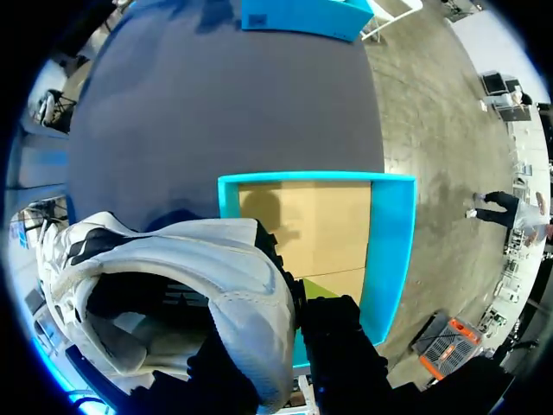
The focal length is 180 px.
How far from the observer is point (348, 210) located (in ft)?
1.240

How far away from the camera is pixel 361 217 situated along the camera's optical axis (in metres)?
0.385

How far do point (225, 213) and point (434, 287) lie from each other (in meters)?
2.553

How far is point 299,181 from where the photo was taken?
1.161ft

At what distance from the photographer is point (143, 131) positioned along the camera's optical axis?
0.282 m

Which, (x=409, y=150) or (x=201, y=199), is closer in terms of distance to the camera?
(x=201, y=199)

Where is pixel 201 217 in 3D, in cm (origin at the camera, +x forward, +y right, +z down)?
(33.8, -17.5, 1.0)

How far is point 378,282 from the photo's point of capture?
35.6 centimetres

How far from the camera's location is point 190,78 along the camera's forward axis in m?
0.281

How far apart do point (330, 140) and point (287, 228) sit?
205mm

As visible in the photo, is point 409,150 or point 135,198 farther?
point 409,150

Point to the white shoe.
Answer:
[233,284]

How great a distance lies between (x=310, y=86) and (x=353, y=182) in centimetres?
23.5

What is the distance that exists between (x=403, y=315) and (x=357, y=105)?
2.258m

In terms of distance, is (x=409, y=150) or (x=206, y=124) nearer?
(x=206, y=124)

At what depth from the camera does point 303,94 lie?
13.01 inches

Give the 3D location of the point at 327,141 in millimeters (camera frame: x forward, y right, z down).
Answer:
(354, 82, -149)

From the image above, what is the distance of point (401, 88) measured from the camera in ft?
3.801

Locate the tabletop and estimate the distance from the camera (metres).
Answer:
(216, 96), 0.302 metres
